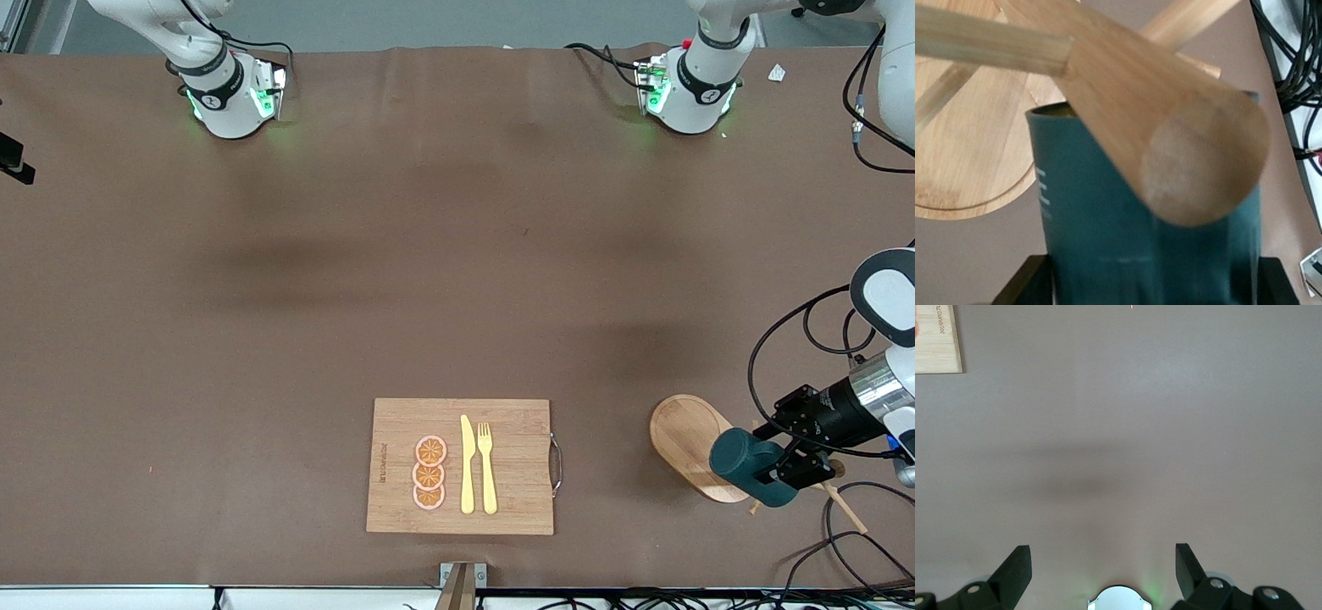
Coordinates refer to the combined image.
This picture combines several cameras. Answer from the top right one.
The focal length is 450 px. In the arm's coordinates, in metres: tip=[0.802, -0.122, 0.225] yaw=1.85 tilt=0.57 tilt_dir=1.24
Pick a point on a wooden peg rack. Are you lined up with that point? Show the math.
Wooden peg rack: at (1096, 57)
Where the gripper would land: (1034, 105)
Error right in the image ≈ -0.019 m, after correcting for the viewing angle (in raw pixels, the point is right of the landing spot)
Error up in the image ≈ 0.095 m
Image right, in the arm's axes = (cos(yaw), sin(yaw)) = (cos(1.85), sin(1.85)) = (-0.276, 0.961)
Image up, in the arm's axes = (-sin(yaw), cos(yaw)) = (-0.961, -0.276)
Move = error right × image right + error up × image up = -0.019 × (-0.276, 0.961) + 0.095 × (-0.961, -0.276) = (-0.086, -0.044) m
Goal = tip + move = (0.802, -0.122) + (-0.086, -0.044) = (0.716, -0.166) m
Length of the move = √((-0.086)² + (-0.044)²) = 0.097 m
Lined up (within 0.02 m)? 0.097 ≥ 0.02, so no
